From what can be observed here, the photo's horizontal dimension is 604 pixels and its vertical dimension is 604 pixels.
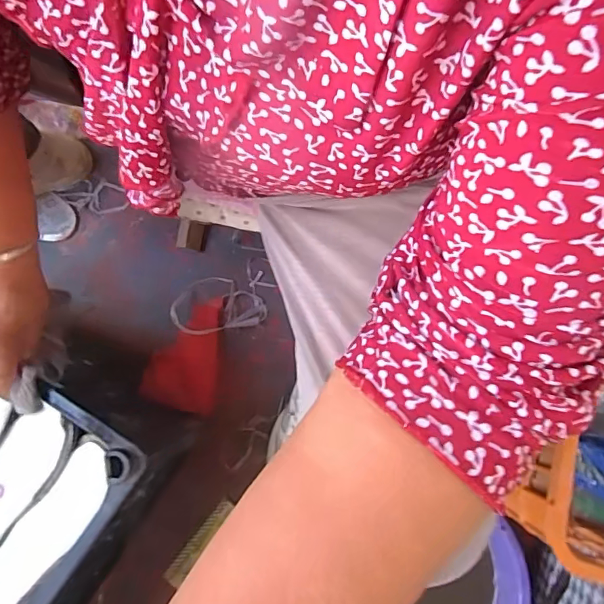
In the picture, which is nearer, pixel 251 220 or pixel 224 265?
pixel 251 220

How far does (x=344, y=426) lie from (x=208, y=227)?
24.60 inches

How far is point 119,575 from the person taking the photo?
703mm

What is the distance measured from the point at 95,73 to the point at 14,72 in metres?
0.17

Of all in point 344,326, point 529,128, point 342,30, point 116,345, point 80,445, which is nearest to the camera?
point 529,128

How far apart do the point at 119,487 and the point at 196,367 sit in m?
0.28

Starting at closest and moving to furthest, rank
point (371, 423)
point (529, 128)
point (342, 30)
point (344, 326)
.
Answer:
point (529, 128) → point (342, 30) → point (371, 423) → point (344, 326)

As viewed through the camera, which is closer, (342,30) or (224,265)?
(342,30)

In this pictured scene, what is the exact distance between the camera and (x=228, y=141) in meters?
0.22

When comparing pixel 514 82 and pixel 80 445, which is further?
pixel 80 445

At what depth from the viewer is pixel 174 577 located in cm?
69.4

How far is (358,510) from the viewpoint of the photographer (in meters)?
0.17

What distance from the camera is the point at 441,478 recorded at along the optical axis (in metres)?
0.17

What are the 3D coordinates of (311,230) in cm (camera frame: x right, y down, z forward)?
(1.0, -5.8, 35.5)

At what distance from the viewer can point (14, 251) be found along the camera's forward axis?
1.339 ft

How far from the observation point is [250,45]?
16.3 cm

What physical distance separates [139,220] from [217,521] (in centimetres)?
47.9

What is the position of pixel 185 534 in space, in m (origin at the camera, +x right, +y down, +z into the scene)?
(-0.161, 0.331, 0.708)

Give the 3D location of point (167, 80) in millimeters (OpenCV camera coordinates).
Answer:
(-60, -102, 207)

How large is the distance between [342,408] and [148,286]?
2.023ft

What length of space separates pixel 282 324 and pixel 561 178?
623 millimetres

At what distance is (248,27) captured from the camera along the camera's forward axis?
161mm

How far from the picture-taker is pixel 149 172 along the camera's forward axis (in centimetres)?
26.1
